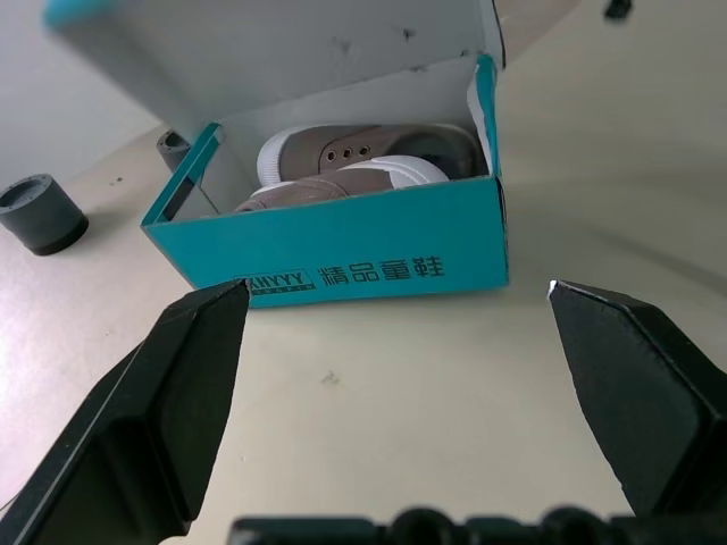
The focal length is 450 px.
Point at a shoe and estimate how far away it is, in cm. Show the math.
Location: (390, 173)
Endpoints: (251, 195), (434, 165)
Span in pixels = √((434 − 251)² + (195 − 165)²) = 185 px
True span ≈ 12.2 cm
Distance = focal length × true span ÷ span in pixels = 450 × 12.2 ÷ 185 = 29.7 cm
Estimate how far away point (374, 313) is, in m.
0.30
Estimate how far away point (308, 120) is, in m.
0.34
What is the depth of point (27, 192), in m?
0.45
